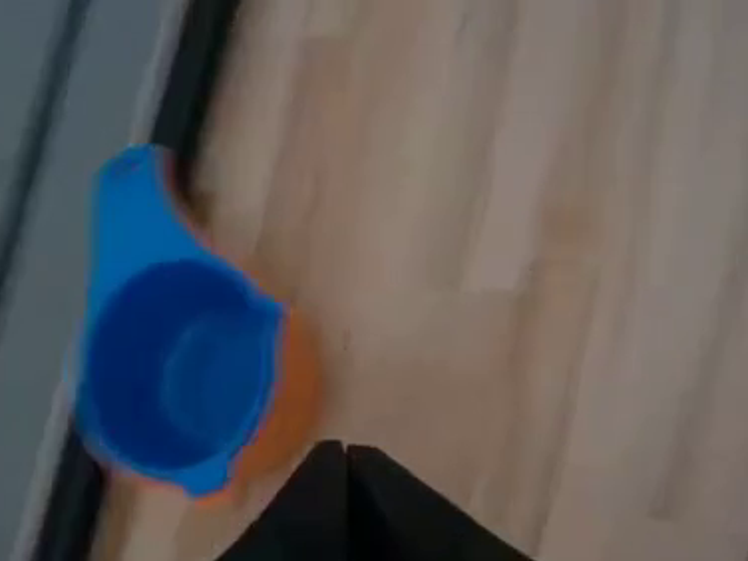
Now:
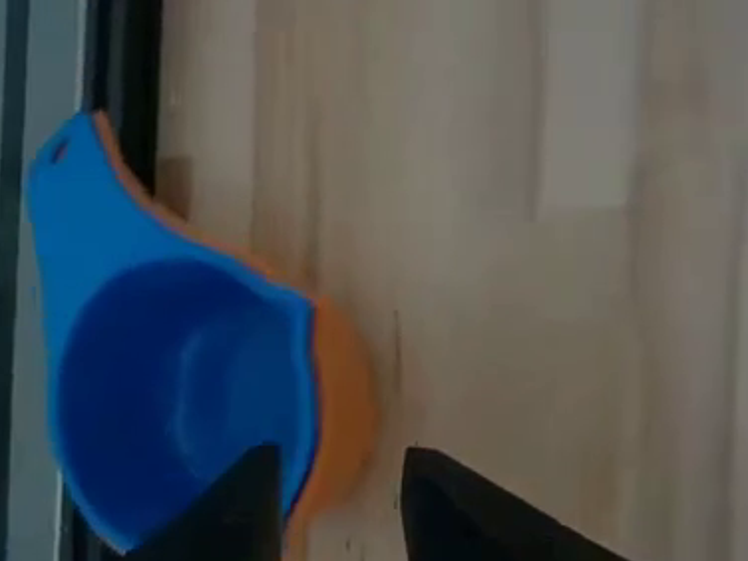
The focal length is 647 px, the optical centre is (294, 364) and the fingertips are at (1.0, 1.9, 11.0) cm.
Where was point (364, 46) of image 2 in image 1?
[363, 141]
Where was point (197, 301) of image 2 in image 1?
[203, 298]
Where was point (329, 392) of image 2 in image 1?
[283, 384]
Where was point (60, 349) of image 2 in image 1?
[97, 313]
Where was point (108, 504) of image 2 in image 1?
[120, 439]
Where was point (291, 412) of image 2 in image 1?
[254, 395]
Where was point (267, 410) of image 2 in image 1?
[234, 390]
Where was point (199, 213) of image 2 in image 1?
[217, 236]
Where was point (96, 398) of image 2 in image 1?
[114, 359]
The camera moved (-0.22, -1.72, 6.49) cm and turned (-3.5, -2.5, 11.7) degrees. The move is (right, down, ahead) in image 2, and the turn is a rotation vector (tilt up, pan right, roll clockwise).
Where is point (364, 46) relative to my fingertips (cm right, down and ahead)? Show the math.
Same point in image 1: (363, 141)
Lens distortion: small
With the camera's turn undone = (363, 141) rotated by (3.5, 2.5, -11.7) degrees = (341, 82)
Shift in y = 82 - 46 = 36 px
Pixels from centre = 82 - 364 = -282 px
Depth = (focal length · move down - pixels from centre · move ahead) / shift = (647 · (-1.72) - (-282) · 6.49) / 36 = (-1112.84 - (-1830.18)) / 36 = 717.34 / 36 = 19.9 cm
Right of the camera = (x - centre x) · depth / focal length = (364 - 294) · 19.9 / 647 = 2.2 cm
Down from the camera = (y - centre y) · depth / focal length = (46 - 364) · 19.9 / 647 = -9.8 cm
Offset = (right, down, depth) - fingertips = (2.2, -9.8, 19.9) - (1.0, 1.9, 11.0) = (1.2, -11.7, 8.9) cm
Between the fingers? no
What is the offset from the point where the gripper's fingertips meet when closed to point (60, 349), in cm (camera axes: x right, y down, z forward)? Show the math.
Same point in image 1: (97, 313)
Lens distortion: small
With the camera's turn undone = (97, 313) rotated by (3.5, 2.5, -11.7) degrees = (116, 312)
Shift in x = 116 - 60 = 56 px
Pixels from centre = 116 - 294 = -178 px
Depth = (focal length · move right - pixels from centre · move ahead) / shift = (647 · (-0.22) - (-178) · 6.49) / 56 = (-142.34 - (-1155.22)) / 56 = 1012.88 / 56 = 18.1 cm
Right of the camera = (x - centre x) · depth / focal length = (60 - 294) · 18.1 / 647 = -6.5 cm
Down from the camera = (y - centre y) · depth / focal length = (349 - 364) · 18.1 / 647 = -0.4 cm
Offset = (right, down, depth) - fingertips = (-6.5, -0.4, 18.1) - (1.0, 1.9, 11.0) = (-7.5, -2.3, 7.1) cm
Between the fingers? no
